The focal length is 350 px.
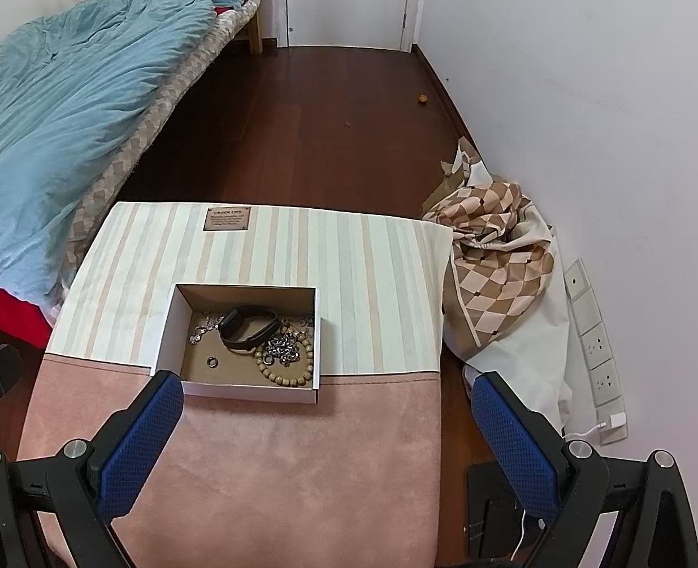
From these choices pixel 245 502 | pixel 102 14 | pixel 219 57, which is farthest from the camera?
pixel 219 57

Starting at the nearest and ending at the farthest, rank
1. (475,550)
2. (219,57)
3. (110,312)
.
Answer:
(110,312)
(475,550)
(219,57)

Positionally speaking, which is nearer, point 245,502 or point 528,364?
point 245,502

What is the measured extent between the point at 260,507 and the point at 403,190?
114.0cm

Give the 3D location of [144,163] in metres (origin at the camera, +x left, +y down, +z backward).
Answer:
(0.871, -0.517, -1.247)

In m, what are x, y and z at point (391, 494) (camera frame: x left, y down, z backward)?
(-0.051, 0.239, -0.342)

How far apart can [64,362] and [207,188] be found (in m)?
0.948

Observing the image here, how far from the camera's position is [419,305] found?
18.77 inches

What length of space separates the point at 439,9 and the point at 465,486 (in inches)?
85.95

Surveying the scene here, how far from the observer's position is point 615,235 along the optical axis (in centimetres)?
59.1

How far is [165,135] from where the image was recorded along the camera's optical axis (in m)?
1.361

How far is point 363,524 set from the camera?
32.1 cm

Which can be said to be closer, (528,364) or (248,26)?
(528,364)

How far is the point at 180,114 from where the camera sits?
1462 mm

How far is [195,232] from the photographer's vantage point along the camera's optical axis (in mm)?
515

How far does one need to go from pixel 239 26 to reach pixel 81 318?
1.538m

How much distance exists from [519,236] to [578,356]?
13.39 inches

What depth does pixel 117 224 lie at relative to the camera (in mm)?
513

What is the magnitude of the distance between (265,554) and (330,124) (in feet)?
5.054

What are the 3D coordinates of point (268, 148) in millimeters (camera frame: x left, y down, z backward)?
(328, -557, -1331)

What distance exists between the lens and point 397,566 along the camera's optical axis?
0.294 m

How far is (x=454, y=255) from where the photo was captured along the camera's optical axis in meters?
0.842

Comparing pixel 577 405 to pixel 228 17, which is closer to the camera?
pixel 577 405
